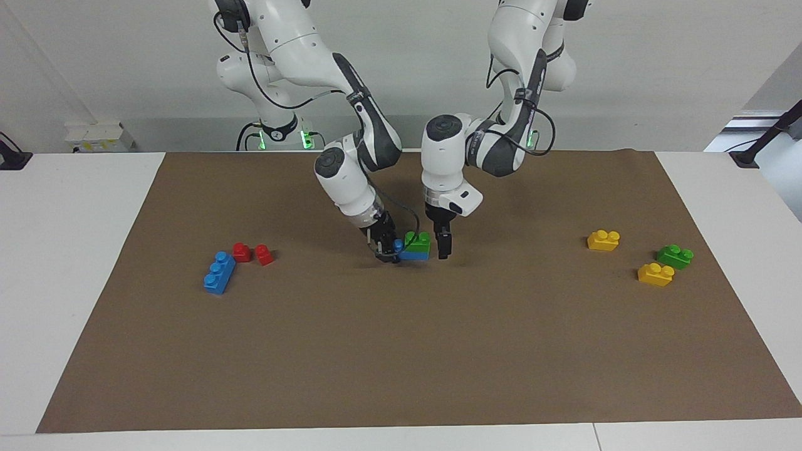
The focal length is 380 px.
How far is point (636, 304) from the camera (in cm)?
94.9
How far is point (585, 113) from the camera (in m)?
1.95
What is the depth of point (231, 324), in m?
0.90
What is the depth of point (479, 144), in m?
0.76
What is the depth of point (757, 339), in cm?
90.8
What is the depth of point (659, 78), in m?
1.81
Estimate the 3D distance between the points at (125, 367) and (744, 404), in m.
1.34
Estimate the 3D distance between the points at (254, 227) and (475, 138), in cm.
64.8
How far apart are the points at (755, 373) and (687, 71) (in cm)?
149.3
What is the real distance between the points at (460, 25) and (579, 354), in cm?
131.2
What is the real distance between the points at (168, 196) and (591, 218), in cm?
121.9
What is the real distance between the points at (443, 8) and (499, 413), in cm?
142.0
